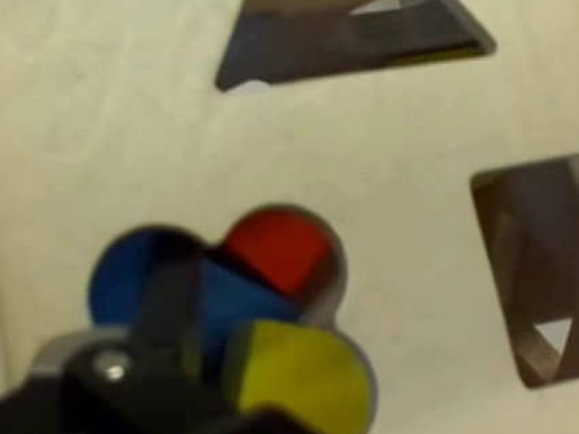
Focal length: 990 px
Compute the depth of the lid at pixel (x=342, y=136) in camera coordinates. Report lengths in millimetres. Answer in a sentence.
In camera coordinates, the lid at pixel (x=342, y=136) has a depth of 155 millimetres.
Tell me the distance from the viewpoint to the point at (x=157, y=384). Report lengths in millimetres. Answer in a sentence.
The estimated depth of the point at (x=157, y=384) from the camera is 112 millimetres.
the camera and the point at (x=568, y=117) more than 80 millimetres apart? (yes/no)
yes
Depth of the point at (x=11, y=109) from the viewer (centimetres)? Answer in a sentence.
The point at (x=11, y=109) appears at a camera distance of 14 centimetres.
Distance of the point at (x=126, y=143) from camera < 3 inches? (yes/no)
no
